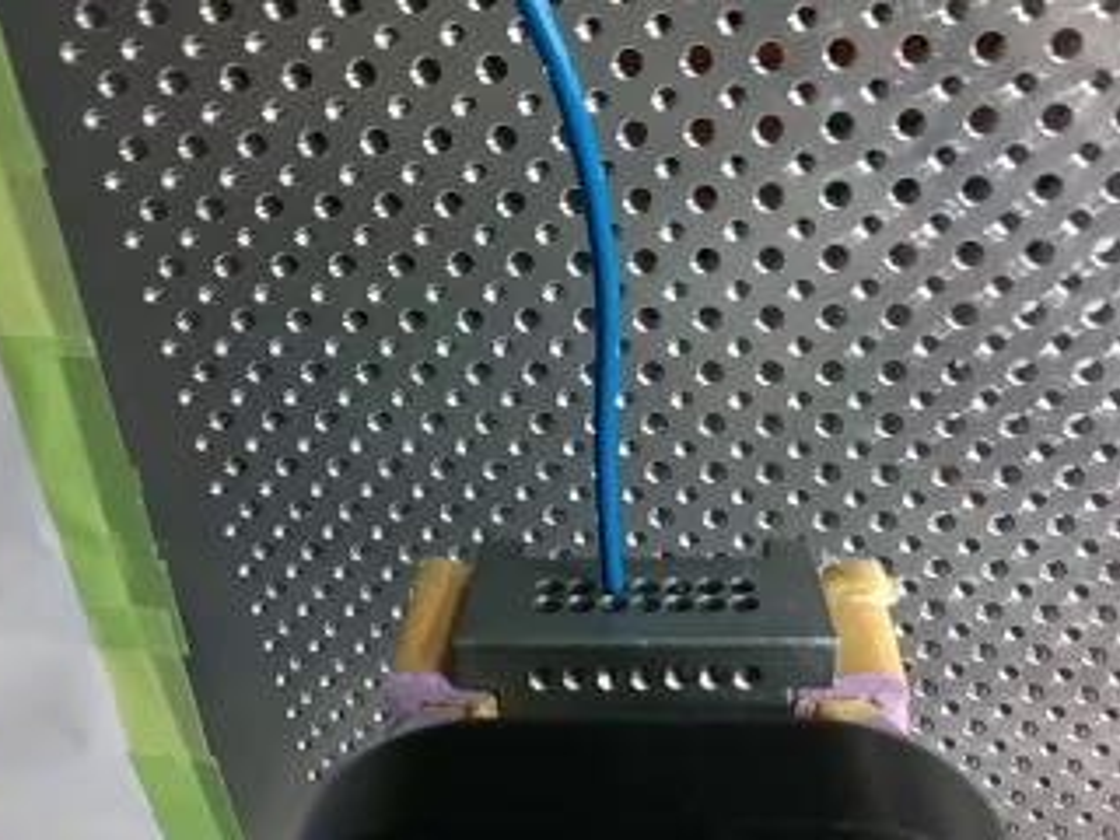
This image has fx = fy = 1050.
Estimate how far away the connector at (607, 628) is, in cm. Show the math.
Physical size: about 4.0 cm
Edges: (453, 628), (831, 628)
Apparent size = 831 - 453 = 378 px
Depth = focal length * physical size / apparent size = 1050 * 4.0 / 378 = 11.1 cm
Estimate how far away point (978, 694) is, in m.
0.419
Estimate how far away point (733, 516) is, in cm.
38.6
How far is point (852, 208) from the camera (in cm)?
32.0
